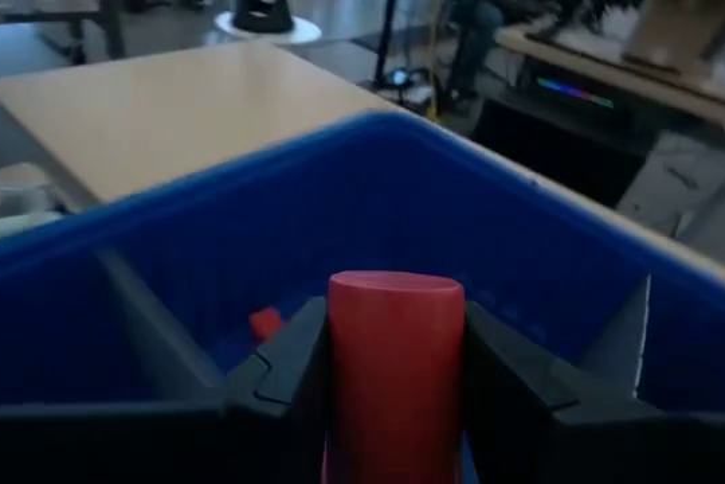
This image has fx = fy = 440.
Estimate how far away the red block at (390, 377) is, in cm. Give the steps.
True size ≈ 2.5 cm
Edge pixels: (333, 376), (459, 380)
Size in pixels = √((459 − 333)² + (380 − 376)²) = 126 px
Depth = focal length × true size ÷ size in pixels = 440 × 2.5 ÷ 126 = 8.7 cm
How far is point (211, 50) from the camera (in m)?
1.180
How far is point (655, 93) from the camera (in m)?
1.664
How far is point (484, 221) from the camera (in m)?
0.451
